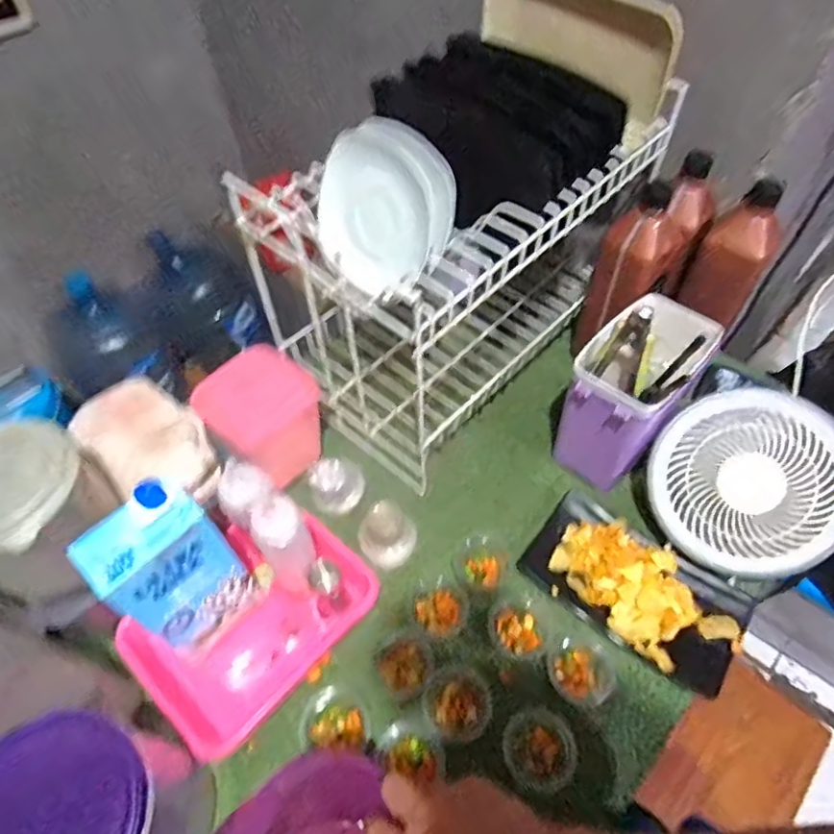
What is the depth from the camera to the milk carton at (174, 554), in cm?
53.0
